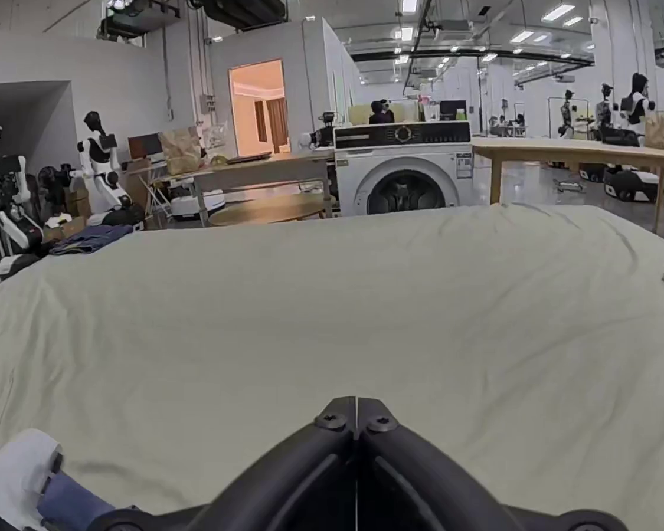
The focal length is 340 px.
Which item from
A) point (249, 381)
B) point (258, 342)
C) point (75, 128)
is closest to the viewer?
point (249, 381)

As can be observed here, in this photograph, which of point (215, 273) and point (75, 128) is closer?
point (215, 273)

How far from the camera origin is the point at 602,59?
3960 millimetres

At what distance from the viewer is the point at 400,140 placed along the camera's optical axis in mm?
1294

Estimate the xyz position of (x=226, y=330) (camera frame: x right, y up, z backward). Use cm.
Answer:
(-15.5, -9.5, -47.2)

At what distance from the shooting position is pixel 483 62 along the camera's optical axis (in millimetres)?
6464

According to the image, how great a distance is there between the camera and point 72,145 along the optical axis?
12.640 feet

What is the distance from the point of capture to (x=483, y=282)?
0.509m

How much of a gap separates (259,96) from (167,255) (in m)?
6.966

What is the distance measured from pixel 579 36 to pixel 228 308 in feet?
33.188

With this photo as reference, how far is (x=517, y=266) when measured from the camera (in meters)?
0.540

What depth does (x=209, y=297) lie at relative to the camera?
1.910 ft

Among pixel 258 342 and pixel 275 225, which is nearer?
pixel 258 342

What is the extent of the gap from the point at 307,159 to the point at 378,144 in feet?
1.076

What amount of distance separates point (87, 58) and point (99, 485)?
19.811 feet

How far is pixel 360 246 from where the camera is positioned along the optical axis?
2.417 feet

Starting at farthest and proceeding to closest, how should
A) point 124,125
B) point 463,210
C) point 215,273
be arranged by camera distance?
point 124,125 → point 463,210 → point 215,273

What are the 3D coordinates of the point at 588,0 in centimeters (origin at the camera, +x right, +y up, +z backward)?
(535.4, 563.9, -415.1)

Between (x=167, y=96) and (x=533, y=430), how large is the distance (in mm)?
6953

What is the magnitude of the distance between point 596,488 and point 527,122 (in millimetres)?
8398

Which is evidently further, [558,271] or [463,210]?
[463,210]

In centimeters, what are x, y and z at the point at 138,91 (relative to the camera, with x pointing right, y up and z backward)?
(-351.0, 304.4, -484.1)

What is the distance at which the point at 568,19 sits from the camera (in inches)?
207.87
